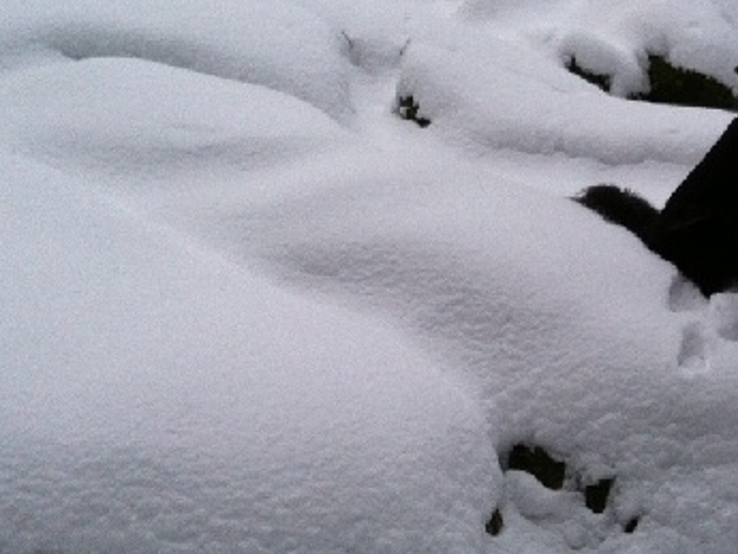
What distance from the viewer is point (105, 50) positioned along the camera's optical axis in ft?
18.8

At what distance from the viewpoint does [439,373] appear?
3.21 meters

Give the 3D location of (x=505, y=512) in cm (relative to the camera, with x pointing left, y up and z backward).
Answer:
(-42, -71, -313)

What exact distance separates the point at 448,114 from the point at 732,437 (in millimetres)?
3085

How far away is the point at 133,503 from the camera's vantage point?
265 centimetres

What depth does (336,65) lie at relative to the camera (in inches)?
236

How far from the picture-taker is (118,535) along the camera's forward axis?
8.63ft

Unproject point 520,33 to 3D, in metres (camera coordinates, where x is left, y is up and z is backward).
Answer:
(-1.15, 1.85, -7.70)

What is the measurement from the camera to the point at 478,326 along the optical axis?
339cm

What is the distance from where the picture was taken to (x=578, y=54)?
6.84 meters

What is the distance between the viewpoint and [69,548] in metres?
2.61

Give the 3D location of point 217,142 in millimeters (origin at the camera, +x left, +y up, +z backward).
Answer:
(616, 572, -4518)

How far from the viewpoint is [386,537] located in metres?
2.72
